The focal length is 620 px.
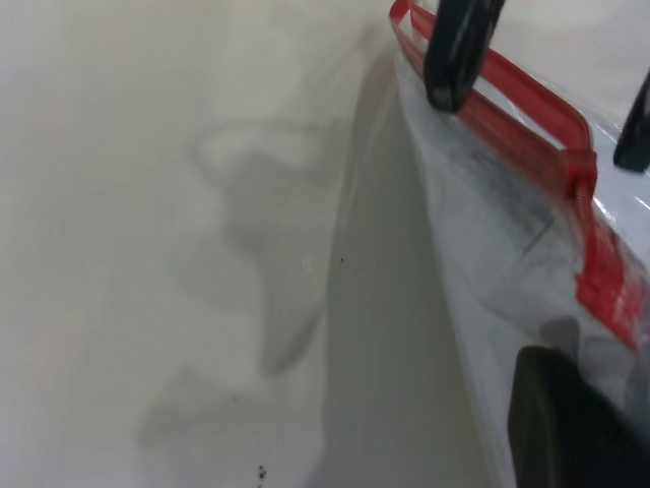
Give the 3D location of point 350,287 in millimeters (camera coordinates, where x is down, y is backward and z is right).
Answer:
(15, -260, 8)

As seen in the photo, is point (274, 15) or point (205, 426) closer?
point (205, 426)

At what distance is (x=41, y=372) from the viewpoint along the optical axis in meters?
0.220

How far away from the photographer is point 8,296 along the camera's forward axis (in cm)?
23.5

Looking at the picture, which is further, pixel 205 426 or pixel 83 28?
pixel 83 28

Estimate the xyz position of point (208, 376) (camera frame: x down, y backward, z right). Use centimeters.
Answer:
(4.5, -22.6, -4.5)

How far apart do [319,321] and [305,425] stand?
4.3cm

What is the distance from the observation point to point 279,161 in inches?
11.63

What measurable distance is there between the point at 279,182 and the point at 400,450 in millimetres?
131

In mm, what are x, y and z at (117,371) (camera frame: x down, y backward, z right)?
(43, -225, -77)

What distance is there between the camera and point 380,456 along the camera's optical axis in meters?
0.220

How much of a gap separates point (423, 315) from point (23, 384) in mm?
152

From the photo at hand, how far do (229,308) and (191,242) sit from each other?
0.036m

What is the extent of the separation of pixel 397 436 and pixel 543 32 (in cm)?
30.2

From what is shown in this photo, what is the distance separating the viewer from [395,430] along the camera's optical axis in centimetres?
22.8

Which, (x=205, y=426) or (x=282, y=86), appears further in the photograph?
(x=282, y=86)

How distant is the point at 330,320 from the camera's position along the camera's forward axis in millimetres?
248

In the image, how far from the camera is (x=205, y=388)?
223 mm

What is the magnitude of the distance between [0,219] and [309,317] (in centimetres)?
13.1

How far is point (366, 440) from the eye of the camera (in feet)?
0.728

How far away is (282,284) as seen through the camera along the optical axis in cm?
25.5
